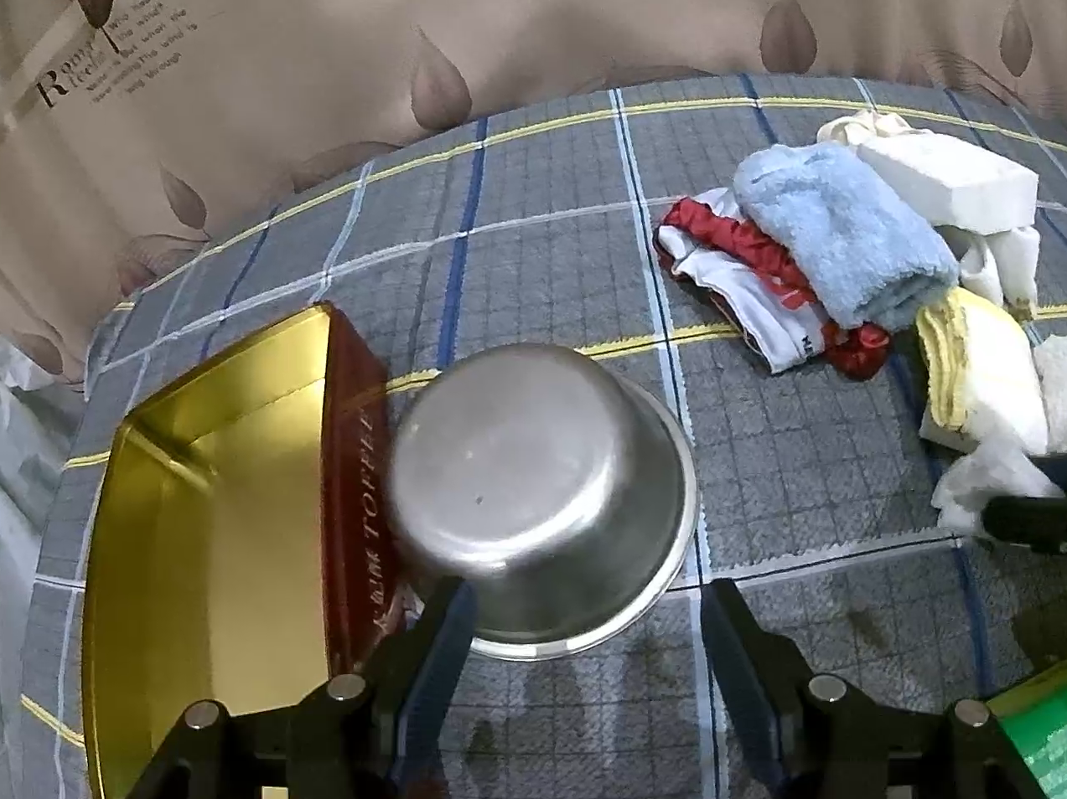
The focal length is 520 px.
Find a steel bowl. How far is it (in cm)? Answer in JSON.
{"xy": [541, 480], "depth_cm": 15.6}
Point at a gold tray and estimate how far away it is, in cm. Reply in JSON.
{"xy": [242, 567], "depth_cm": 20.4}
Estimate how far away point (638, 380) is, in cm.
21.7
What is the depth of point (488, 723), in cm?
15.8
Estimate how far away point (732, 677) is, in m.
0.092
